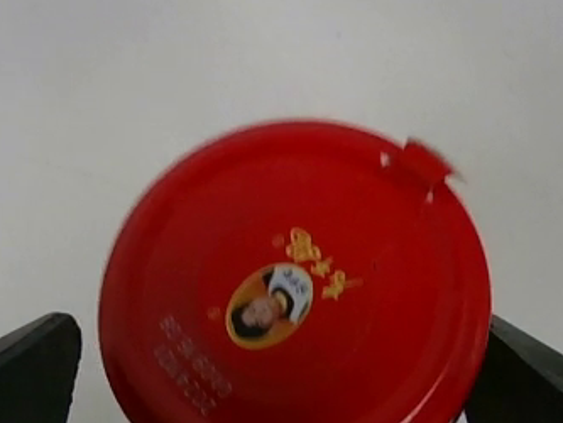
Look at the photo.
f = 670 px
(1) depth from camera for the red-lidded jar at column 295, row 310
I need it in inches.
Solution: About 4.2 inches
